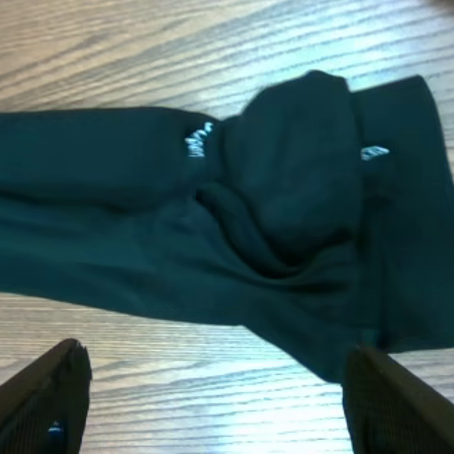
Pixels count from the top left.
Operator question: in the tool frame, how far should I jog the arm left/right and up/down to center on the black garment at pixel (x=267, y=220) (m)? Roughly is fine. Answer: 0.04 metres to the right; 0.08 metres down
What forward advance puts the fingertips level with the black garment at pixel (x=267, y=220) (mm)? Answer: about 227 millimetres
